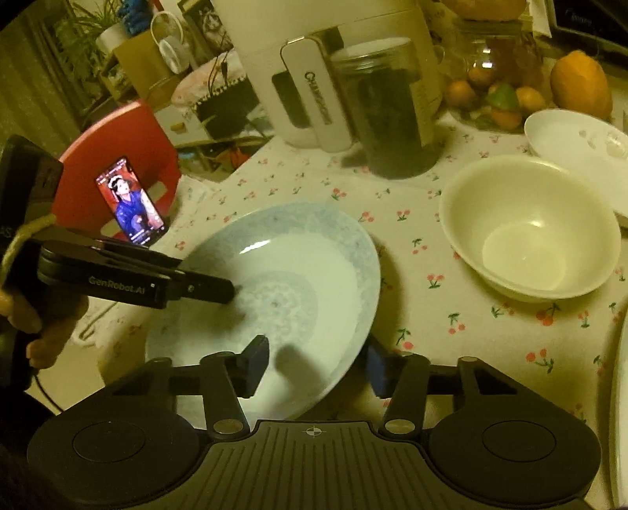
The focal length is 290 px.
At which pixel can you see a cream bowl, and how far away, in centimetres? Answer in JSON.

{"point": [529, 227], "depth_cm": 16.2}

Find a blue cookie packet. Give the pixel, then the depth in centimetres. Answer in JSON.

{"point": null, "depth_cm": null}

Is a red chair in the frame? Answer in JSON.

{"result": true}

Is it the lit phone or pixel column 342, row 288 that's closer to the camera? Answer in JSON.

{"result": "pixel column 342, row 288"}

